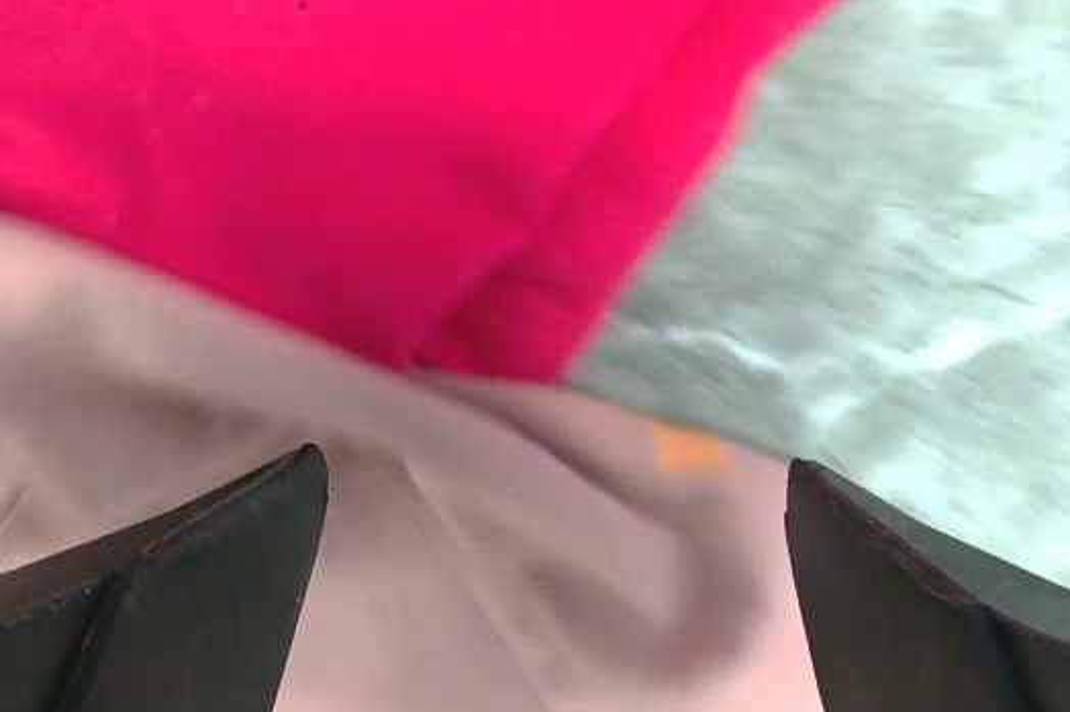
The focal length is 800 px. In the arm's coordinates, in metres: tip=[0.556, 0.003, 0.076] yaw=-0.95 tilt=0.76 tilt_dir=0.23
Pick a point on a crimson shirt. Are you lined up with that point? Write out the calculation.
Crimson shirt: pixel (344, 88)
Going straight down, the gripper lands at: (508, 429)
Offset right in the picture ≈ -0.033 m
Offset up in the picture ≈ 0.069 m
Picture right, in the arm's axes = (cos(yaw), sin(yaw)) = (cos(-0.95), sin(-0.95)) = (0.582, -0.813)
Picture up, in the arm's axes = (-sin(yaw), cos(yaw)) = (0.813, 0.582)
Move = offset right · picture right + offset up · picture up = -0.033 · (0.582, -0.813) + 0.069 · (0.813, 0.582) = (0.037, 0.067) m
Goal = tip + move = (0.556, 0.003) + (0.037, 0.067) = (0.593, 0.070) m
Distance to move = √(0.037² + 0.067²) = 0.077 m
Lined up (within 0.02 m)? 0.077 ≥ 0.02, so no
